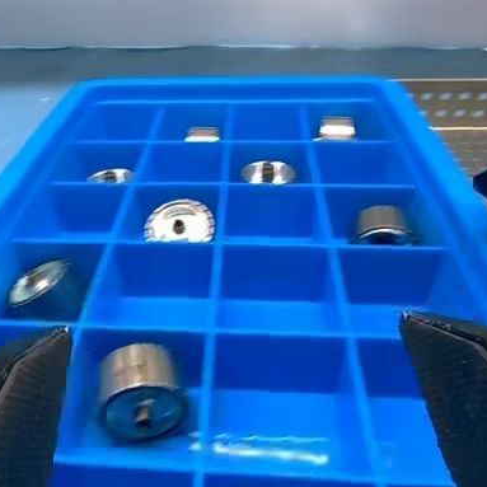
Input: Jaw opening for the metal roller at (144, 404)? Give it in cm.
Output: 3.1 cm
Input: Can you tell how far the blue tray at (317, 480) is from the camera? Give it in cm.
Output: 15.1 cm
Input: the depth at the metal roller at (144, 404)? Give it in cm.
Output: 19.0 cm
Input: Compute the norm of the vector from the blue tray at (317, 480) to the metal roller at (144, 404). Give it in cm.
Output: 6.9 cm
